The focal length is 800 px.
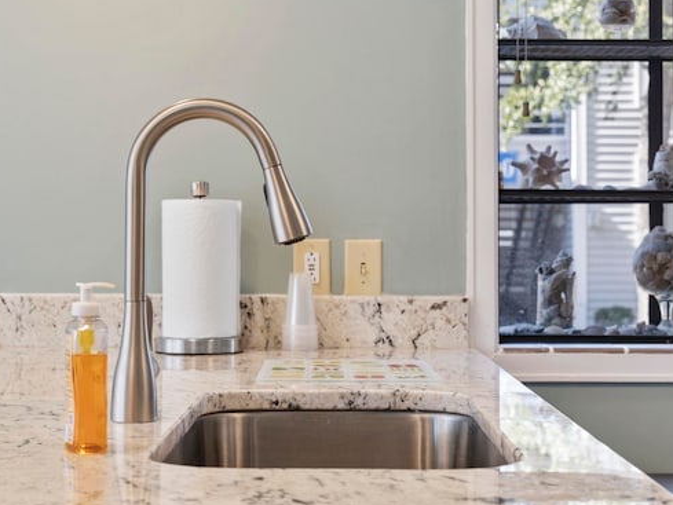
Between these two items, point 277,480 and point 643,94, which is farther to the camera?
point 643,94

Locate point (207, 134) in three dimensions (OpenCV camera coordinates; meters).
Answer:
(-0.28, -0.25, 1.71)

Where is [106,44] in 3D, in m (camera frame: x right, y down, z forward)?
(-0.49, -0.45, 1.71)

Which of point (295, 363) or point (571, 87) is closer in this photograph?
point (295, 363)

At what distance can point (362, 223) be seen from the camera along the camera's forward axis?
5.59 ft

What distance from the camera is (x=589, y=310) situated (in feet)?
6.39

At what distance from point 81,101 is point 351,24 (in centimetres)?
60

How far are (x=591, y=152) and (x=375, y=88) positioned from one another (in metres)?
0.60

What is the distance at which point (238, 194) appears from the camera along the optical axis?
1.70 metres

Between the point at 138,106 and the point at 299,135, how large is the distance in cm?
35

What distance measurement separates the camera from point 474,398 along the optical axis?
3.69 ft

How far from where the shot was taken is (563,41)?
6.01 ft

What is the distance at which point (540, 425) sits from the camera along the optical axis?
0.92 meters

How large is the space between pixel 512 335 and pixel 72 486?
132cm

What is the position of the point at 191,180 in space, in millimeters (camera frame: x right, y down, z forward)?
(-310, -154, 1706)

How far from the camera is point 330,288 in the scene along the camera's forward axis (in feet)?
5.58

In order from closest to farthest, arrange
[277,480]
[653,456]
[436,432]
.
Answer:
[277,480]
[436,432]
[653,456]

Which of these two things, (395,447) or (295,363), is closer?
(395,447)

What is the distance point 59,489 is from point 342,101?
1183mm

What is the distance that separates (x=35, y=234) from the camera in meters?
1.70

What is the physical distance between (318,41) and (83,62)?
0.51 meters

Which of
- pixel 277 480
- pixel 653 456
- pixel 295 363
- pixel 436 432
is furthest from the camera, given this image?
pixel 653 456

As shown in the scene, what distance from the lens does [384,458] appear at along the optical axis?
1.23 metres
